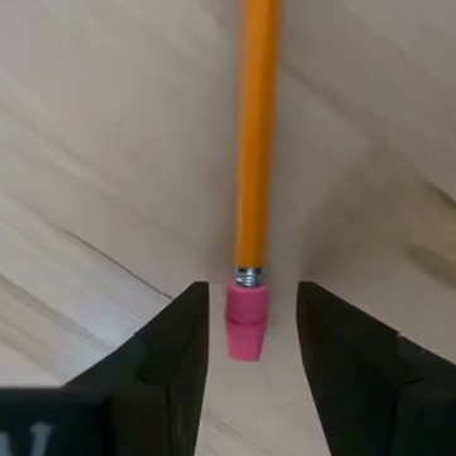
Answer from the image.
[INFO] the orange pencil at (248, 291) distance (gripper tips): 0.5 cm
